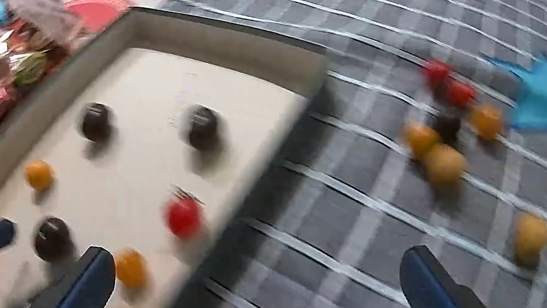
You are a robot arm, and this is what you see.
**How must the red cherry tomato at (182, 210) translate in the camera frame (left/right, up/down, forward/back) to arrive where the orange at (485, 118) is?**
right 19.0 centimeters, up 5.4 centimeters, forward 1.1 centimeters

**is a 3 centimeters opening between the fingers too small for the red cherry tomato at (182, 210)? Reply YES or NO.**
NO

